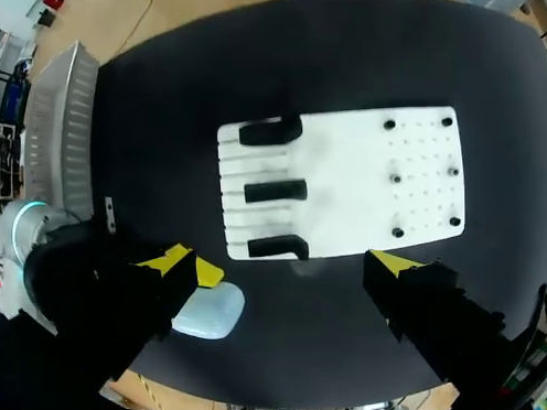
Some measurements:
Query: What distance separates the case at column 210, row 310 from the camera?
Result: 11.2 cm.
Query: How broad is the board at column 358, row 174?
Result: 16.1 cm.
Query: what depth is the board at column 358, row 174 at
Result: 24.5 cm.
